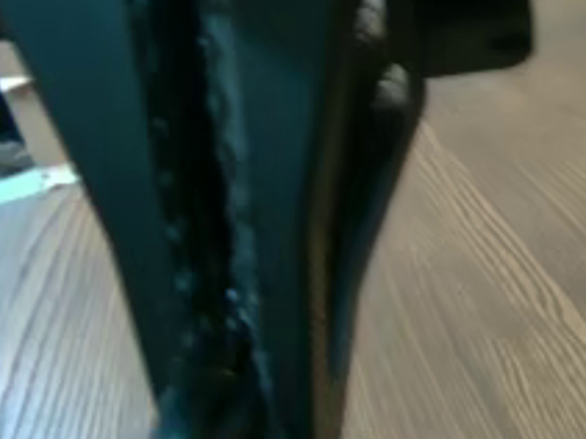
1. Camera distance of the surface at (173, 109)? Answer in millimeters. Just the number.
116
2. distance from camera to the surface at (59, 179)? Answer in millimeters. Just the number.
992
3. Which object has the greater depth, the surface at (573, 418) or the surface at (281, 237)?
surface at (573, 418)
4. Tell me how far it is between the surface at (173, 109) and the surface at (367, 156). Answer in millimeters. Just the number.
30
